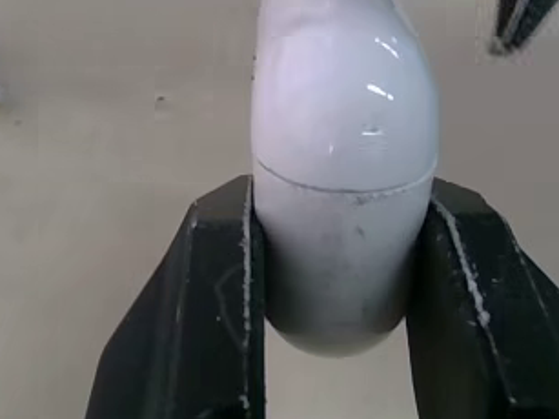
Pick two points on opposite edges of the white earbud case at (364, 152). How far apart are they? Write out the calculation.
Actual size: about 2.0 cm
Opposite edges: (252, 152), (437, 152)
Size in the image = 437 - 252 = 185 px
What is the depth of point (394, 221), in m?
0.075
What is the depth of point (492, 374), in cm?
6.1
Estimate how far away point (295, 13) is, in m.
0.079
